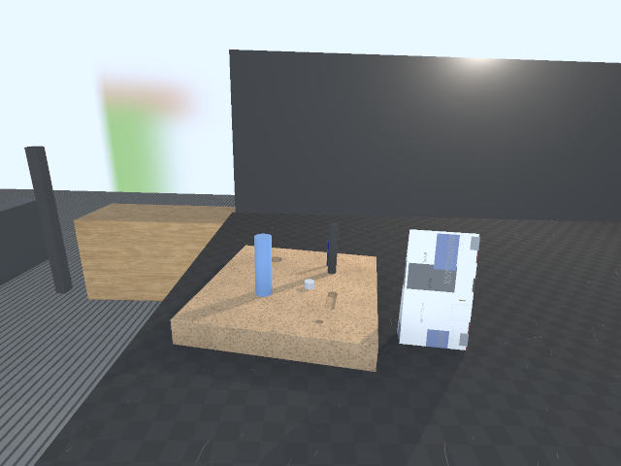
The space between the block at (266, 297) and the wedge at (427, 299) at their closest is 24 mm.
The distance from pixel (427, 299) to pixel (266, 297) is 170 mm.
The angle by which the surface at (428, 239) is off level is 79 degrees.
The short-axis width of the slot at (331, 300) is 10 mm.
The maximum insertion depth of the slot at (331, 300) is 5 mm.
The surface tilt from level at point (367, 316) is 0 degrees.
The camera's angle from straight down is 72 degrees.
